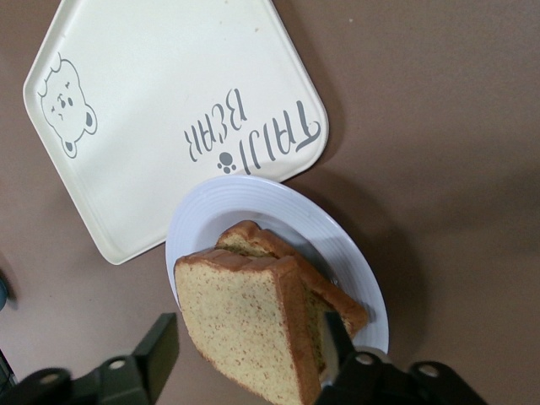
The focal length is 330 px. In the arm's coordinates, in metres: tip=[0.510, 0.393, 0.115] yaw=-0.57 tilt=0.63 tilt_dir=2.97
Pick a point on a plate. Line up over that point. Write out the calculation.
Plate: pixel (225, 200)
Going straight down, the gripper lands at: (299, 275)
Offset right in the picture ≈ -0.087 m
Offset up in the picture ≈ 0.024 m
Picture right, in the arm's axes = (cos(yaw), sin(yaw)) = (cos(-0.57), sin(-0.57)) = (0.842, -0.540)
Picture up, in the arm's axes = (-sin(yaw), cos(yaw)) = (0.540, 0.842)
Move = offset right * picture right + offset up * picture up = -0.087 * (0.842, -0.540) + 0.024 * (0.540, 0.842) = (-0.060, 0.067) m
New position = tip + move = (0.510, 0.393) + (-0.060, 0.067) = (0.450, 0.460) m
Distance to move = sqrt((-0.060)^2 + 0.067^2) = 0.090 m
Lined up before the move (within 0.02 m)? 0.090 >= 0.02, so no
